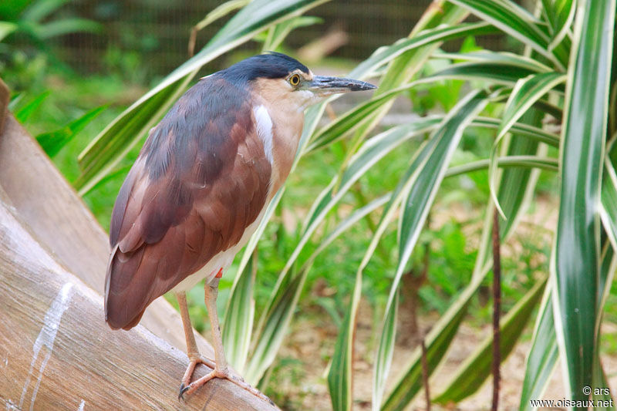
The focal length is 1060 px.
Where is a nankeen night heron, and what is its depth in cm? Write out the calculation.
Pixel: (207, 189)
Edges: (130, 328), (281, 55)
Span in pixels = sqrt((281 - 130)^2 + (328 - 55)^2) = 312 px
True span ≈ 30.0 cm
Depth = focal length * true span / span in pixels = 1060 * 30.0 / 312 = 101.9 cm
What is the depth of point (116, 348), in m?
1.032
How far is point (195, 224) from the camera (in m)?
1.009
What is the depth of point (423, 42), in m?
1.213
